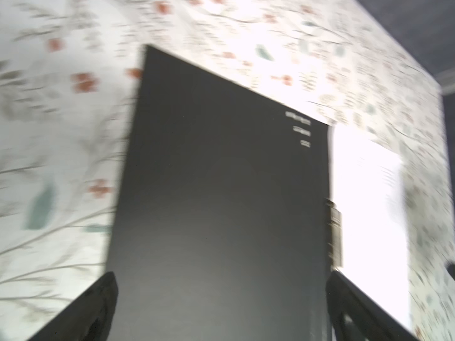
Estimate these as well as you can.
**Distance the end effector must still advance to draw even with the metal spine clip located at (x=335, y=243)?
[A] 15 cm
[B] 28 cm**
[A] 15 cm

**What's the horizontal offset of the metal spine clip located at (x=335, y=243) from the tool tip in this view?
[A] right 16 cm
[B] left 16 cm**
[A] right 16 cm

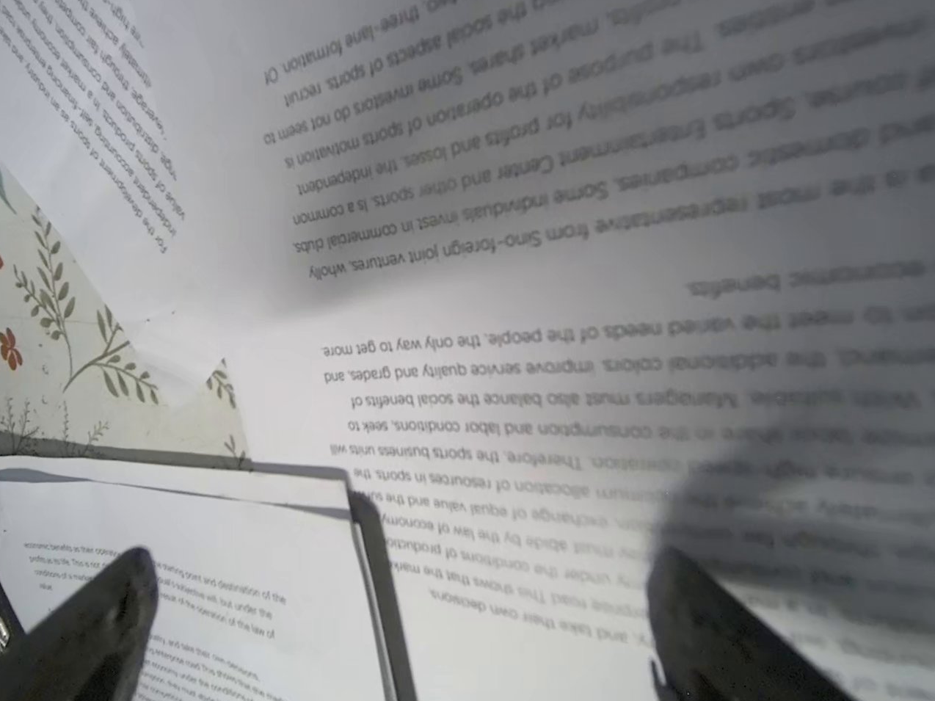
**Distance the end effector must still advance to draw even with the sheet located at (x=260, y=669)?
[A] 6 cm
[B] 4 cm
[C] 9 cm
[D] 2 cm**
[B] 4 cm

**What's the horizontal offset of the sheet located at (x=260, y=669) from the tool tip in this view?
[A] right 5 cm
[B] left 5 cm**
[B] left 5 cm

